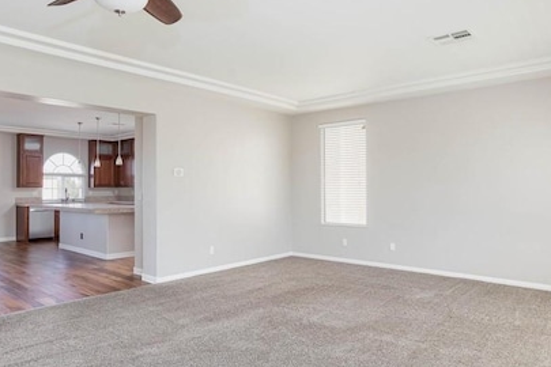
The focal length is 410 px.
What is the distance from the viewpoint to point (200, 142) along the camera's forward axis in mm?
5785

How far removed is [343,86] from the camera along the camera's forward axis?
5834mm

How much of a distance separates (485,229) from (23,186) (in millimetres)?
9241

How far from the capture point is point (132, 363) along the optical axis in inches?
111

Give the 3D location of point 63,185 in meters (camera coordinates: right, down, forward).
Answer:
(-5.44, 0.05, 9.89)

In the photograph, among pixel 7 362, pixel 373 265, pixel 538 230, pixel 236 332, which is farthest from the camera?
pixel 373 265

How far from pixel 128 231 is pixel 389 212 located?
14.5 feet

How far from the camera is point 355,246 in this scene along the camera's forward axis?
6.77 metres

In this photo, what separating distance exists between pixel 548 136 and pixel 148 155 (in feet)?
16.1

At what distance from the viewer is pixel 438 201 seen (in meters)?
6.02

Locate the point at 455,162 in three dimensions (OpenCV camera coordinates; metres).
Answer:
(2.40, -0.29, 5.89)

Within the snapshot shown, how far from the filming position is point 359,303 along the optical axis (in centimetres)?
450

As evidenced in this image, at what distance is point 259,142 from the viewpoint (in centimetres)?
682

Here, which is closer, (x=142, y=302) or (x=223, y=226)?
(x=142, y=302)

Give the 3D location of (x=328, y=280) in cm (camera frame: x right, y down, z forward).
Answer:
(68, 129, 555)

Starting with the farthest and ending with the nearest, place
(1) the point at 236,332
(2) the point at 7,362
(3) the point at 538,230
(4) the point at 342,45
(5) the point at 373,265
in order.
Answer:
(5) the point at 373,265 → (3) the point at 538,230 → (4) the point at 342,45 → (1) the point at 236,332 → (2) the point at 7,362

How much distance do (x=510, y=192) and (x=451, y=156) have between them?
32.7 inches

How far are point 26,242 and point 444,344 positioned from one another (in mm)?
8541

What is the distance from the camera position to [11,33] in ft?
11.2

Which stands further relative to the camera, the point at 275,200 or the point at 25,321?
the point at 275,200

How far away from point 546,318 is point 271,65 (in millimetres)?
3742

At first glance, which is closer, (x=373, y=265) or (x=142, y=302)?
(x=142, y=302)

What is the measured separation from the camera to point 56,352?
2932mm
